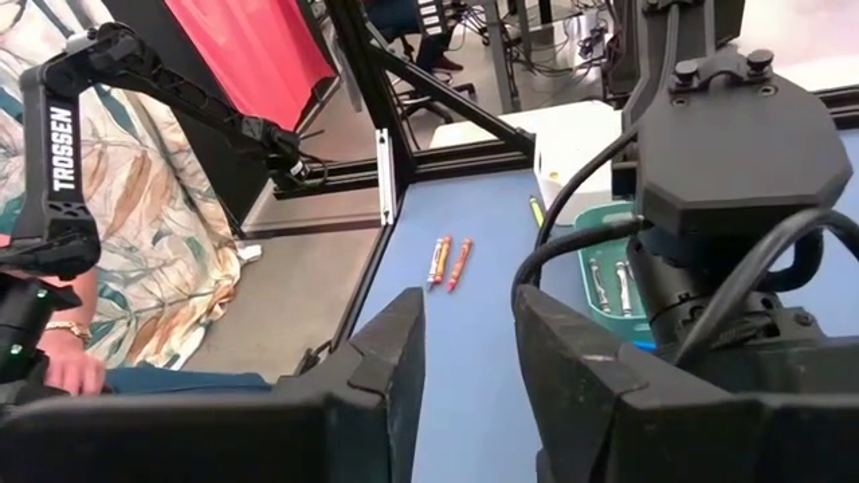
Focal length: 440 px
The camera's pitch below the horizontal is 39°.
